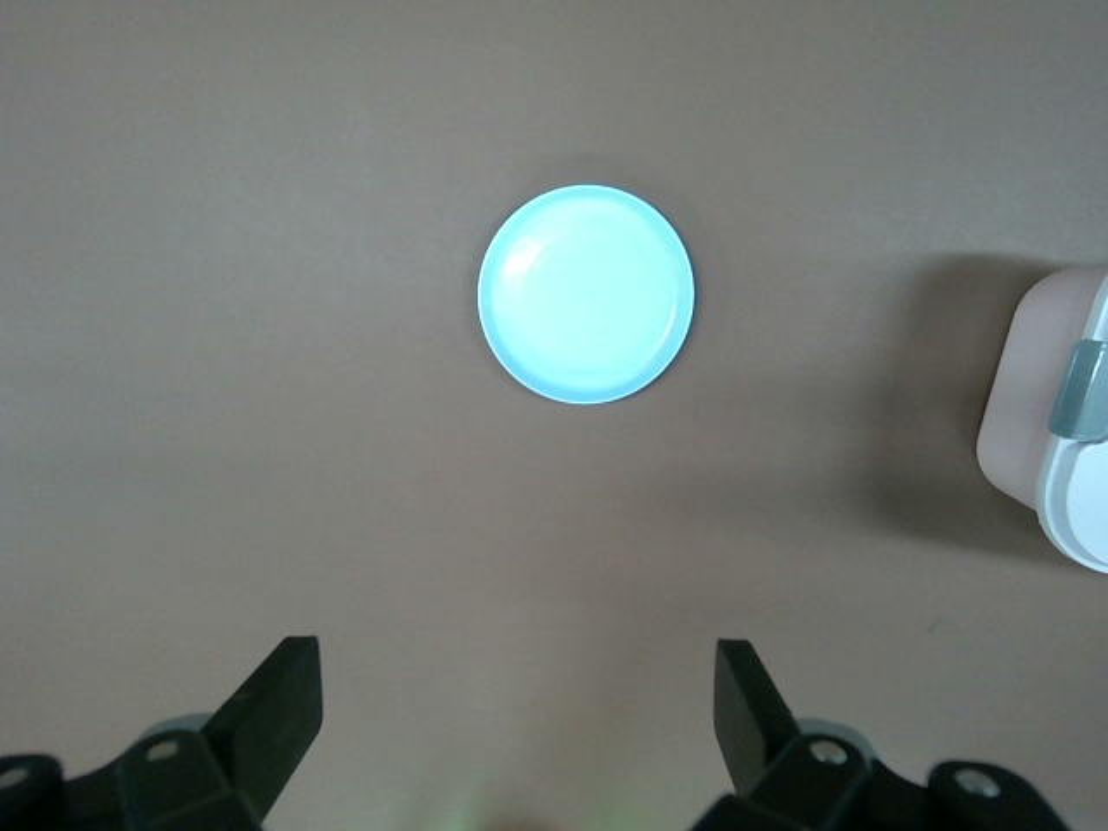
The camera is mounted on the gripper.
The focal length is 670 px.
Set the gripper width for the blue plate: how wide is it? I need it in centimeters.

18.5cm.

